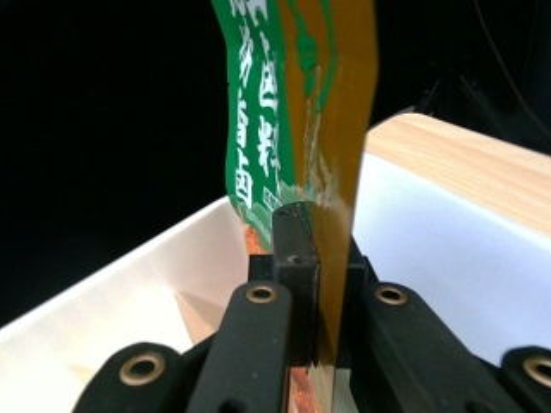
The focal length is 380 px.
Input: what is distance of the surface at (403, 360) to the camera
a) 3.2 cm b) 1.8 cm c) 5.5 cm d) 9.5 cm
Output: c
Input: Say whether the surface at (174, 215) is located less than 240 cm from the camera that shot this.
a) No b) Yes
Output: b
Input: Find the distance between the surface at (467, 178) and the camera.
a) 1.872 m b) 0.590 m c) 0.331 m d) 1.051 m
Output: c
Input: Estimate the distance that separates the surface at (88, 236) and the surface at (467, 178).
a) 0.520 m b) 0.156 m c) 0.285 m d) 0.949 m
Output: d
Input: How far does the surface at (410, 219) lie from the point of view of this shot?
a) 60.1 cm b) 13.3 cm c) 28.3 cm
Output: c
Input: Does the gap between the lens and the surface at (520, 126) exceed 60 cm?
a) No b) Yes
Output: b
